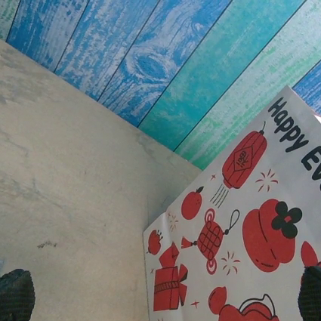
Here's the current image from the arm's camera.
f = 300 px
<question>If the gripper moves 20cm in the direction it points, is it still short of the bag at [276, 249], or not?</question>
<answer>No</answer>
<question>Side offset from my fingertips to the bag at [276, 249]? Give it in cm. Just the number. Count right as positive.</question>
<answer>8.5</answer>
